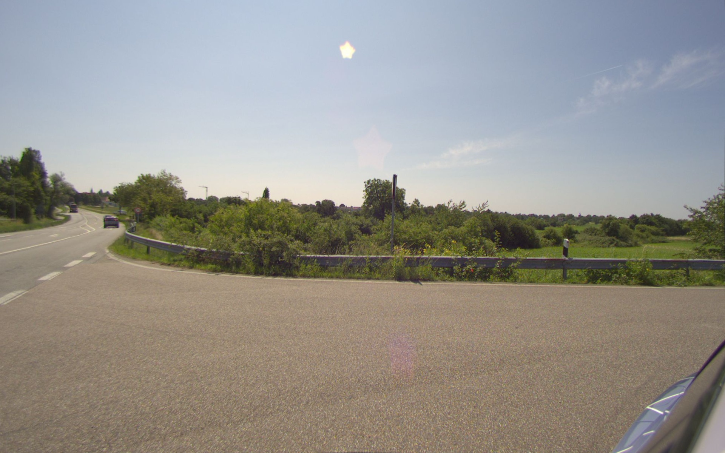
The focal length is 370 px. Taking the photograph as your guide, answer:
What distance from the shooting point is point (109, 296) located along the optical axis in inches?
278

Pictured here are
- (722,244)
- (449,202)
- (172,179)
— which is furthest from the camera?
(449,202)

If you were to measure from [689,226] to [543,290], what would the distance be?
19.9m

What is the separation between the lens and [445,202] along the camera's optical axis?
64.0 meters

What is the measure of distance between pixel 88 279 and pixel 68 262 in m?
4.62

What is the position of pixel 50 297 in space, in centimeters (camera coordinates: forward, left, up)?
(709, 580, -136)

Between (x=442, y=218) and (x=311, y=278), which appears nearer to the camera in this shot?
(x=311, y=278)

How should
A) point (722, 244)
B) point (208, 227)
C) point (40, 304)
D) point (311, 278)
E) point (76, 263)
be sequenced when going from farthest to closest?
1. point (722, 244)
2. point (208, 227)
3. point (76, 263)
4. point (311, 278)
5. point (40, 304)

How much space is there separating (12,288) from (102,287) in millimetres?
1921

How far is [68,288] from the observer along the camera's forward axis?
7950mm

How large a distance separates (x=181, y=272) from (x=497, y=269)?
344 inches

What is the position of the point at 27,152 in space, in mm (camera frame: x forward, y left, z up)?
(74993, 65986, 13395)

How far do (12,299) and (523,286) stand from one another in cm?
1033

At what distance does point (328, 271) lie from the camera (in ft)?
32.2

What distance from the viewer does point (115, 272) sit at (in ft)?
33.8

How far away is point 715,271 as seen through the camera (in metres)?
11.1

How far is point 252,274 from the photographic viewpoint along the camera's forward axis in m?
10.1

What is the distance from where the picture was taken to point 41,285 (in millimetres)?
8246

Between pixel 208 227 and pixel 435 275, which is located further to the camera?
pixel 208 227

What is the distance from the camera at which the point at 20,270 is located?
10587 mm

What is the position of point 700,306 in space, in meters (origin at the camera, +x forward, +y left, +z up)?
(6.85, -6.27, -1.49)

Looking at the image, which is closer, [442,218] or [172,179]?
[172,179]

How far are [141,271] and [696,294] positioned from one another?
540 inches
